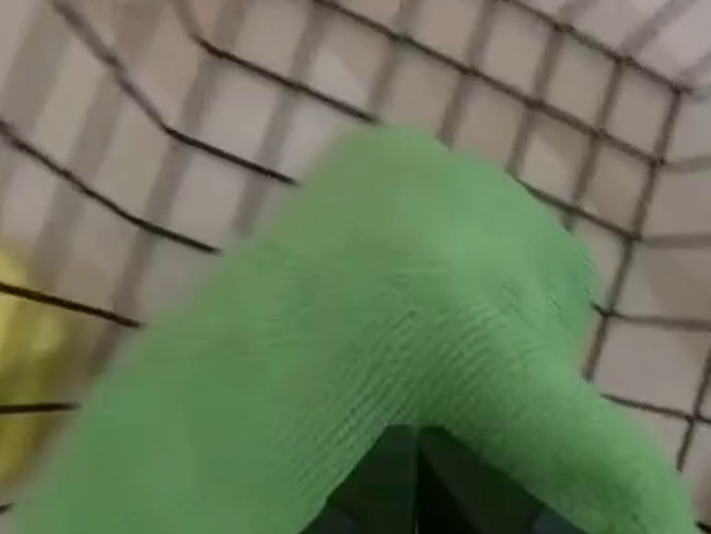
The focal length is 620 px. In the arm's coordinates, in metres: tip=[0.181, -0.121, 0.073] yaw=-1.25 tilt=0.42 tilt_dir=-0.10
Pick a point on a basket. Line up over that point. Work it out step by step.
Basket: pixel (100, 129)
Where the gripper would land: (350, 408)
Error right in the picture ≈ -0.072 m
Error up in the picture ≈ 0.080 m
Picture right, in the arm's axes = (cos(yaw), sin(yaw)) = (cos(-1.25), sin(-1.25)) = (0.315, -0.949)
Picture up, in the arm's axes = (-sin(yaw), cos(yaw)) = (0.949, 0.315)
Move = error right × picture right + error up × picture up = -0.072 × (0.315, -0.949) + 0.080 × (0.949, 0.315) = (0.053, 0.094) m
Goal = tip + move = (0.181, -0.121) + (0.053, 0.094) = (0.234, -0.027) m
Length of the move = √(0.053² + 0.094²) = 0.108 m
Lined up to begin with (within 0.02 m)? 0.108 ≥ 0.02, so no
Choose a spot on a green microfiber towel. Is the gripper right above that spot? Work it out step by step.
Green microfiber towel: pixel (393, 312)
Where the gripper would land: (350, 408)
Error right in the picture ≈ -0.002 m
Error up in the picture ≈ 0.025 m
Picture right, in the arm's axes = (cos(yaw), sin(yaw)) = (cos(-1.25), sin(-1.25)) = (0.315, -0.949)
Picture up, in the arm's axes = (-sin(yaw), cos(yaw)) = (0.949, 0.315)
Move = error right × picture right + error up × picture up = -0.002 × (0.315, -0.949) + 0.025 × (0.949, 0.315) = (0.023, 0.010) m
Goal = tip + move = (0.181, -0.121) + (0.023, 0.010) = (0.204, -0.111) m
Length of the move = √(0.023² + 0.010²) = 0.025 m
Lined up (within 0.02 m)? 0.025 ≥ 0.02, so no
